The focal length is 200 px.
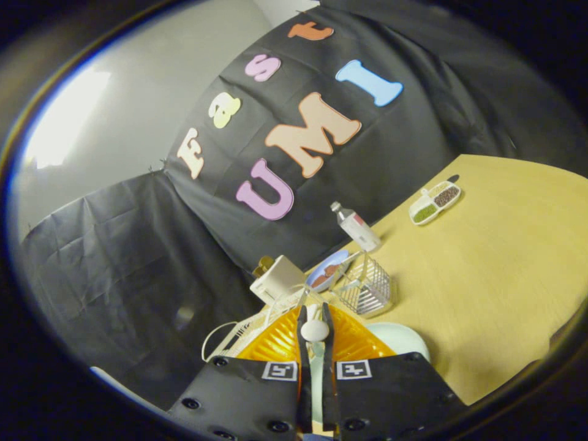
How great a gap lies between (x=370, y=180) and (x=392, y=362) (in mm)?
820

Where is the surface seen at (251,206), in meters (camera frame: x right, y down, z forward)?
(-0.235, -0.087, 1.086)

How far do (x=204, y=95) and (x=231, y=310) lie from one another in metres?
1.526

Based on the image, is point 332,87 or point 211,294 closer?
point 332,87

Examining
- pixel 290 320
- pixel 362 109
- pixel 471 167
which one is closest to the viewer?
pixel 290 320

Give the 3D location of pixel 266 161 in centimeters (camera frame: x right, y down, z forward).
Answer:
(-14.3, -33.4, 94.8)

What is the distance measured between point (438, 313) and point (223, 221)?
121.0 cm

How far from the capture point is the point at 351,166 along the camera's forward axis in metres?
0.793

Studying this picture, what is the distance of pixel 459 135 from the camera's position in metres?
0.482

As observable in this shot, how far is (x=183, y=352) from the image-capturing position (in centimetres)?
65.8

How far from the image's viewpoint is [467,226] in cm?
26.6

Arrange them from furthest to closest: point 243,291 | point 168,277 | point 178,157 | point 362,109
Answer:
point 178,157 → point 243,291 → point 168,277 → point 362,109

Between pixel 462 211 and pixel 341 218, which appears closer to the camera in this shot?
pixel 462 211

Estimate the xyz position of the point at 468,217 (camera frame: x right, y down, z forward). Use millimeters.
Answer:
(337, -11, 281)

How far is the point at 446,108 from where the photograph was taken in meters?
0.463

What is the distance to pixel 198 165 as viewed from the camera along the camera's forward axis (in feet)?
3.805

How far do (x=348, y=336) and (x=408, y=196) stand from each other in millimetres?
786

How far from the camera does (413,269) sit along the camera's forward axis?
31.4 cm

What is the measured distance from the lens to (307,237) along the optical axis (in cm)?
101.6

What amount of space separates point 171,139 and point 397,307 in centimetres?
172.0

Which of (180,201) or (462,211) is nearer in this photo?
(462,211)

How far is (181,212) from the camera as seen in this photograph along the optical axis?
1251 mm
